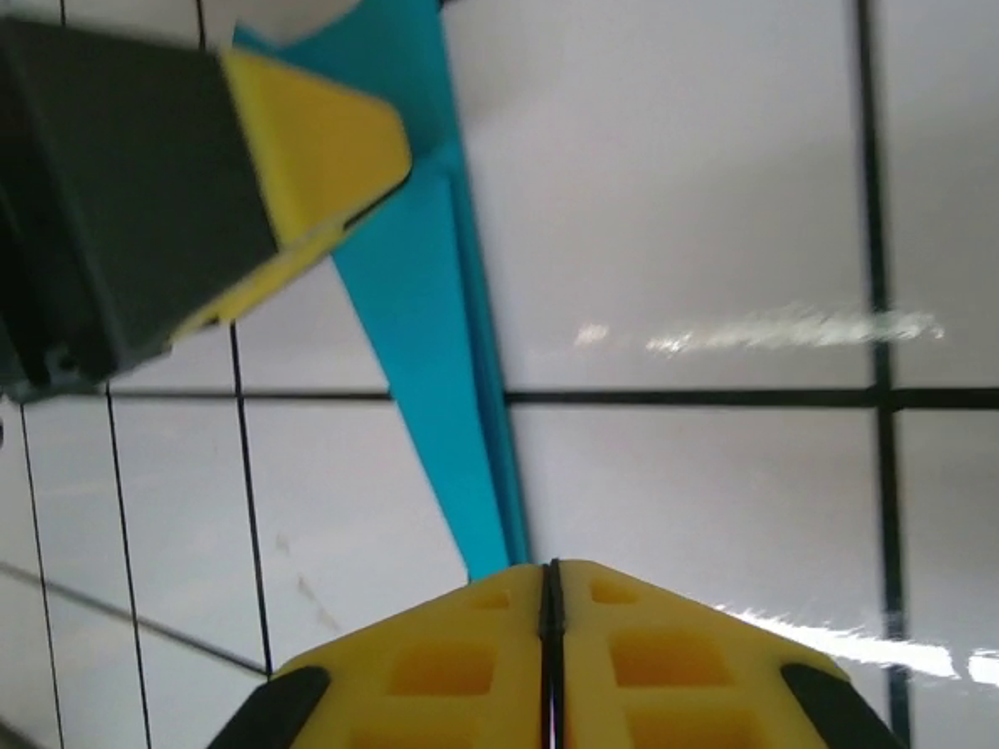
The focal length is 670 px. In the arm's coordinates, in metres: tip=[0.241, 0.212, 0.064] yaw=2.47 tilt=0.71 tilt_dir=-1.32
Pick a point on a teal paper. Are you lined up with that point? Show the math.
Teal paper: pixel (409, 265)
Spot straight below the gripper: (701, 502)
Offset right in the picture ≈ -0.078 m
Offset up in the picture ≈ 0.053 m
Picture right, in the arm's axes = (cos(yaw), sin(yaw)) = (cos(2.47), sin(2.47)) = (-0.783, 0.622)
Picture up, in the arm's axes = (-sin(yaw), cos(yaw)) = (-0.622, -0.783)
Move = offset right · picture right + offset up · picture up = -0.078 · (-0.783, 0.622) + 0.053 · (-0.622, -0.783) = (0.028, -0.090) m
Goal = tip + move = (0.241, 0.212) + (0.028, -0.090) = (0.269, 0.122) m
Length of the move = √(0.028² + (-0.090)²) = 0.094 m
Lined up (within 0.02 m)? 0.094 ≥ 0.02, so no
